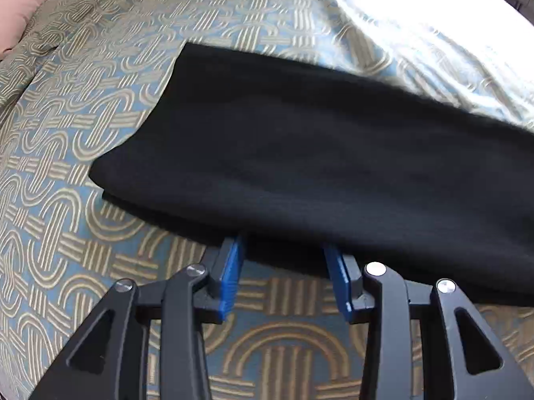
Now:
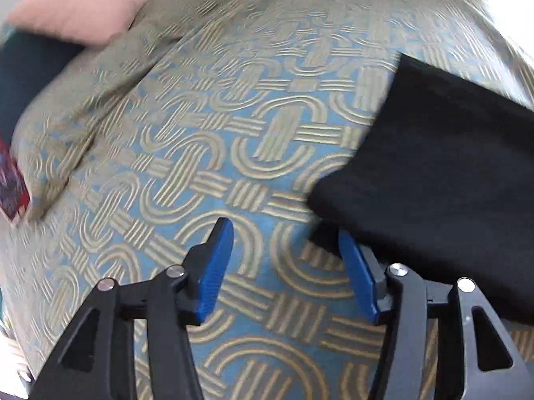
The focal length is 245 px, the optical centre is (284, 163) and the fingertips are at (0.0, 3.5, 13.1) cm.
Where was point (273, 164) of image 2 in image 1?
[94, 148]
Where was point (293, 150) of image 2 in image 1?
[106, 136]
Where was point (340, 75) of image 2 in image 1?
[155, 67]
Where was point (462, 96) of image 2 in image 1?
[244, 69]
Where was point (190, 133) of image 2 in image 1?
[51, 133]
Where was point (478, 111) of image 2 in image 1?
[260, 81]
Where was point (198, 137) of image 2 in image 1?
[55, 136]
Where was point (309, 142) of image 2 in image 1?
[117, 127]
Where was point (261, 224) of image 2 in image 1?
[83, 193]
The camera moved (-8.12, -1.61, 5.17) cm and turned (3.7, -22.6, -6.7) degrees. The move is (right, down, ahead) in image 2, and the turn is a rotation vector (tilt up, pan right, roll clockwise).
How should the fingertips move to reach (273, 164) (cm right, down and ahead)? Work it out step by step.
Same point in image 1: (94, 148)
Lens distortion: too large to triangulate
Depth ≈ 16.8 cm
Right of the camera = (x − centre x) × depth / focal length = (273 − 284) × 16.8 / 245 = -0.8 cm
Down from the camera = (y − centre y) × depth / focal length = (164 − 163) × 16.8 / 245 = 0.1 cm
Offset = (right, down, depth) − fingertips = (-0.8, 0.1, 16.8) − (0.0, 3.5, 13.1) = (-0.8, -3.4, 3.7) cm
Between the fingers? no
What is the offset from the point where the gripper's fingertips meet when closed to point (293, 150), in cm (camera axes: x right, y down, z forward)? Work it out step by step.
Same point in image 1: (106, 136)
Lens distortion: too large to triangulate
Depth ≈ 17.0 cm
Right of the camera = (x − centre x) × depth / focal length = (293 − 284) × 17.0 / 245 = 0.6 cm
Down from the camera = (y − centre y) × depth / focal length = (150 − 163) × 17.0 / 245 = -0.9 cm
Offset = (right, down, depth) − fingertips = (0.6, -0.9, 17.0) − (0.0, 3.5, 13.1) = (0.6, -4.4, 3.9) cm
Between the fingers? no
